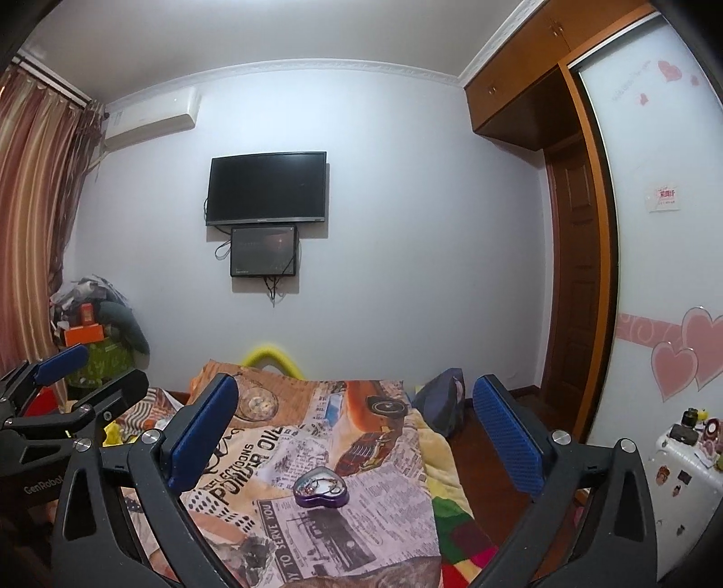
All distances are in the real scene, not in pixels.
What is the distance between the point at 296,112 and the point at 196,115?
0.730 metres

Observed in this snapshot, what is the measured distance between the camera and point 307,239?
1.616m

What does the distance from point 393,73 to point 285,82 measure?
0.801 m

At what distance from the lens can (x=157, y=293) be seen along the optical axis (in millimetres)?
1526

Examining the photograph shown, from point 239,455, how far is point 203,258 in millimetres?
1372

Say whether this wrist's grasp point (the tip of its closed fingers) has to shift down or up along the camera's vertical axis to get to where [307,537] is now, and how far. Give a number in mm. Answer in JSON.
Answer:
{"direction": "down", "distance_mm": 344}

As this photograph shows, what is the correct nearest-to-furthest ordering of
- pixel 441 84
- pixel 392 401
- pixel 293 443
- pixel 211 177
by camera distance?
pixel 293 443
pixel 392 401
pixel 211 177
pixel 441 84

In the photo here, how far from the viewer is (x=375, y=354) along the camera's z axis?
5.652 feet

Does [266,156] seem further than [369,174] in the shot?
No

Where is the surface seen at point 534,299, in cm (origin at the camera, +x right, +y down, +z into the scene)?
(141.0, 0.1, 184.1)

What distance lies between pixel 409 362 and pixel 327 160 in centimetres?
138.2

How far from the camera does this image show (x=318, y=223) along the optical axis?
161.5 cm

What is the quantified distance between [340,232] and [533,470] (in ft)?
5.385

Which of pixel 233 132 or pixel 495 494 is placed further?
pixel 233 132

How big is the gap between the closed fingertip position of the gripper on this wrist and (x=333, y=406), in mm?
870

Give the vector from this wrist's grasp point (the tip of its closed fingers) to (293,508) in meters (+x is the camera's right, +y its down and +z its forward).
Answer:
(-0.110, 0.348, 0.270)

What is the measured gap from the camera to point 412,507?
0.394m

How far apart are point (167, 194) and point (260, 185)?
70.4 cm

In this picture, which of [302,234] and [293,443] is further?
[302,234]

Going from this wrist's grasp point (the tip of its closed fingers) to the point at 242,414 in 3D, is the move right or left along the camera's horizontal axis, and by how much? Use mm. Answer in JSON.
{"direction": "left", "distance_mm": 334}

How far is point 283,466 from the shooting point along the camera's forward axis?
50.6cm

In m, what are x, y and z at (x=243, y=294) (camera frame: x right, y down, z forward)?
(-0.662, -0.032, 1.604)

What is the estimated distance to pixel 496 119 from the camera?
1.393 meters

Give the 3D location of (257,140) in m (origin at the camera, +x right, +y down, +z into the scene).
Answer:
(-0.614, -1.023, 1.518)

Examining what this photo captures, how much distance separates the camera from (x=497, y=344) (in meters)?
1.832

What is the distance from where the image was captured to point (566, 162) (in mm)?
1422

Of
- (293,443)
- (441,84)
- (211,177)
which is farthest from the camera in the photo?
(441,84)
